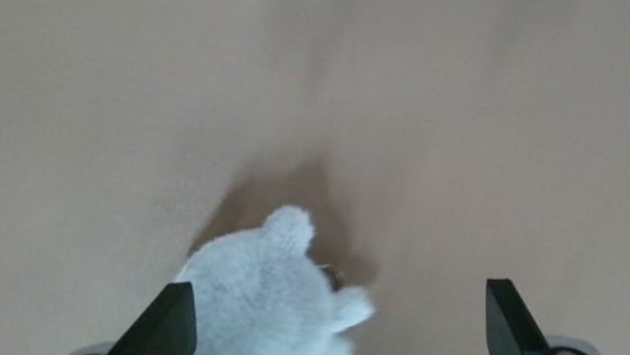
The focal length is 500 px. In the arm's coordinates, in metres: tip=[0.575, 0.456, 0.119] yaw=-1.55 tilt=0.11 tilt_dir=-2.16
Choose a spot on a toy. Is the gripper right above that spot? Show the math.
Toy: at (272, 317)
Going straight down, the gripper lands at: (332, 177)
Gap right in the image ~ -0.029 m
Gap up in the image ~ -0.039 m
Image right, in the arm's axes = (cos(yaw), sin(yaw)) = (cos(-1.55), sin(-1.55)) = (0.021, -1.000)
Image up, in the arm's axes = (-sin(yaw), cos(yaw)) = (1.000, 0.021)
Move = gap right * image right + gap up * image up = -0.029 * (0.021, -1.000) + (-0.039) * (1.000, 0.021) = (-0.040, 0.028) m
New position = tip + move = (0.575, 0.456) + (-0.040, 0.028) = (0.535, 0.484) m
Distance to move = sqrt((-0.040)**2 + 0.028**2) = 0.049 m
Lined up (within 0.02 m)? 0.049 >= 0.02, so no
